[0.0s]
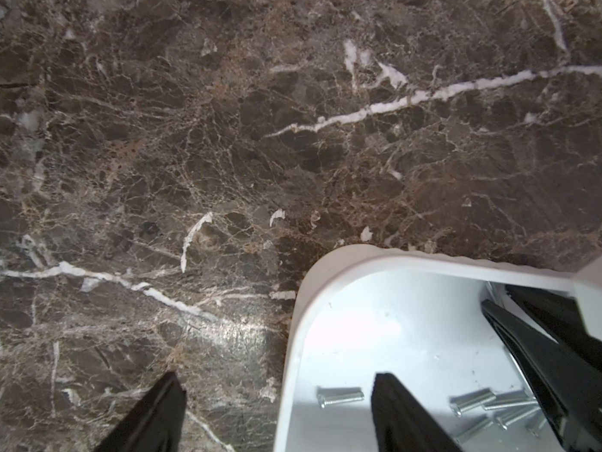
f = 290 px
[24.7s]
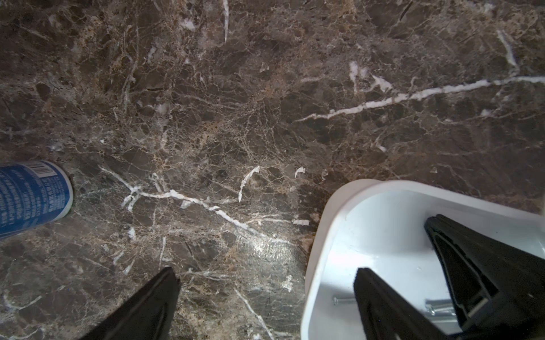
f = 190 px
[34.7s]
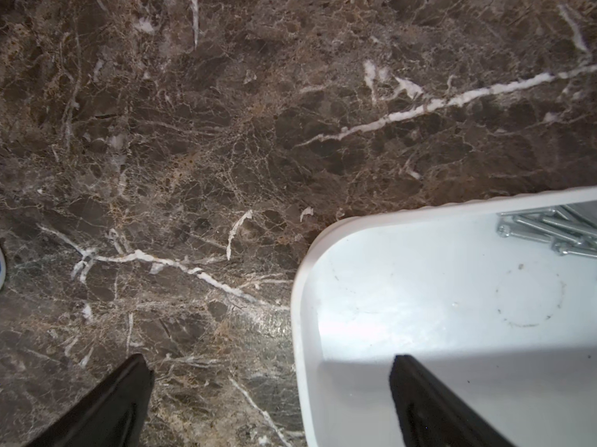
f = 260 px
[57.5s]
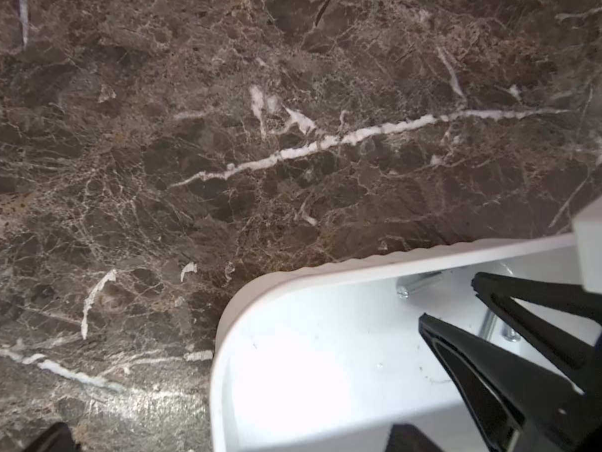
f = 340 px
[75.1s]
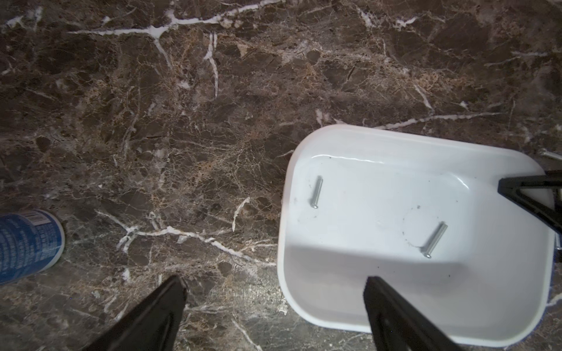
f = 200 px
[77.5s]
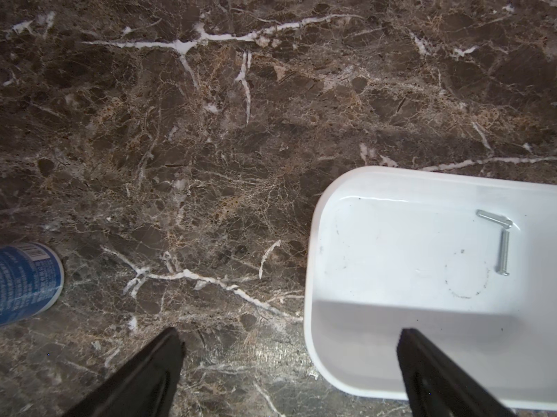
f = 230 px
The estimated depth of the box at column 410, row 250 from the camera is 24 cm.
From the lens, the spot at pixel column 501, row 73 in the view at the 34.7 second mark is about 19 cm away.
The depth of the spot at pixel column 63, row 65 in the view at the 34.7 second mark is 18 cm.
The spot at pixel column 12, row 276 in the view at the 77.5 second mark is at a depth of 20 cm.
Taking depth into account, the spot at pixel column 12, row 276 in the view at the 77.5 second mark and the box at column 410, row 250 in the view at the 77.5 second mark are 35 cm apart.
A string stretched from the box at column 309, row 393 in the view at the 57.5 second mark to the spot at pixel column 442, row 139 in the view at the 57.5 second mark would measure 18 cm.
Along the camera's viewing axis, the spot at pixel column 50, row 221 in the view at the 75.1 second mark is 22 cm out.
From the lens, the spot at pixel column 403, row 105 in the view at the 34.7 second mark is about 19 cm away.
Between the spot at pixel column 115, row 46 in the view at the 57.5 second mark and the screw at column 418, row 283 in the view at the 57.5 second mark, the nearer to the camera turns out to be the spot at pixel column 115, row 46 in the view at the 57.5 second mark.
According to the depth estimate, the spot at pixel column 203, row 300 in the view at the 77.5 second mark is 24 cm from the camera.
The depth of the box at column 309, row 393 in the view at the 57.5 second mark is 22 cm.
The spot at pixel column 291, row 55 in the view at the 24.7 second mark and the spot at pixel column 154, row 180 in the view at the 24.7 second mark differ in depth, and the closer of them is the spot at pixel column 291, row 55 in the view at the 24.7 second mark.
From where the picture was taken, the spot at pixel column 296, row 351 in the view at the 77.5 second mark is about 24 cm away.
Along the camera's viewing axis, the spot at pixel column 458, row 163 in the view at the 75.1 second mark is 21 cm out.
